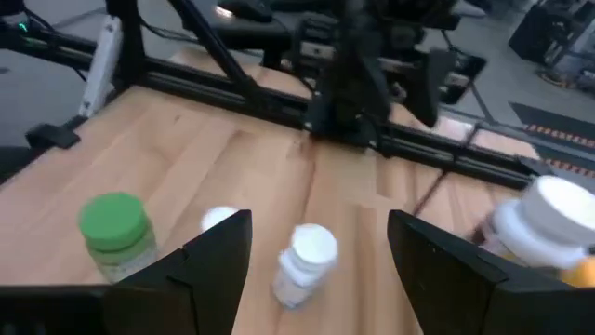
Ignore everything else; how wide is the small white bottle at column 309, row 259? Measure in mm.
Approx. 41 millimeters.
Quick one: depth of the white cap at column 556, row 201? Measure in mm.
Approx. 207 millimeters.
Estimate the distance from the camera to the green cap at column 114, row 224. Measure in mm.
Approx. 221 millimeters.
